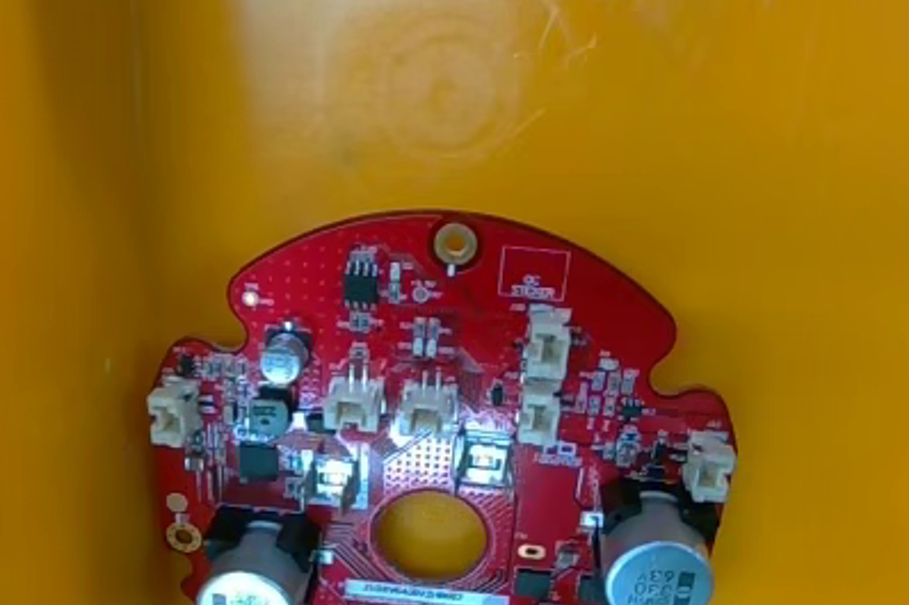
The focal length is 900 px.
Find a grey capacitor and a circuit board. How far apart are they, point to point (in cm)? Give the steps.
Grey capacitor: at (652, 565), depth: about 12.9 cm
Circuit board: at (526, 382), depth: about 13.1 cm
Difference across the image: about 3.2 cm
Depth difference = 13.1 - 12.9 = 0.2 cm
Total distance = sqrt(difference across the image^2 + depth difference^2) = sqrt(3.2^2 + 0.2^2) = 3.2 cm
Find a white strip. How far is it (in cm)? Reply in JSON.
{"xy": [391, 594], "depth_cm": 15.5}
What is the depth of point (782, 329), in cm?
14.2
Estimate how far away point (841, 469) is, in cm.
14.9
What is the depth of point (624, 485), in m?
0.139
